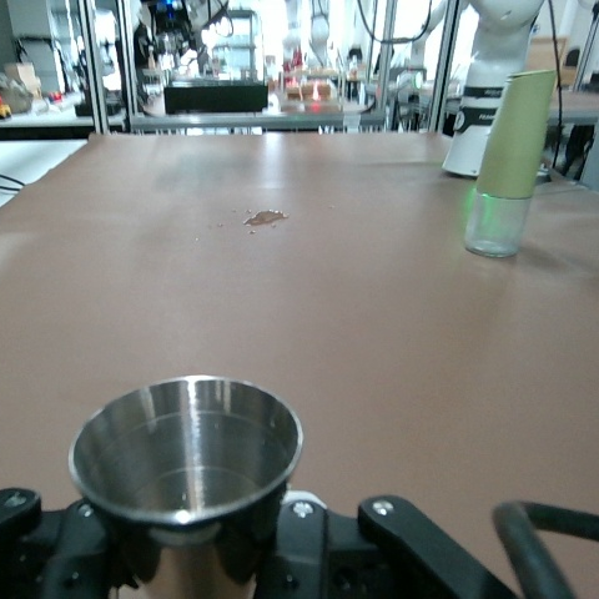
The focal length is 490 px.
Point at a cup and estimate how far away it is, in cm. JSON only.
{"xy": [184, 464], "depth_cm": 17.2}
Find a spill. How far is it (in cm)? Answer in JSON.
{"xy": [263, 217], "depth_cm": 84.5}
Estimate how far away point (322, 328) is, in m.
0.505
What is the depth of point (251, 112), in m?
2.253
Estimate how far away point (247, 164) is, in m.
1.244
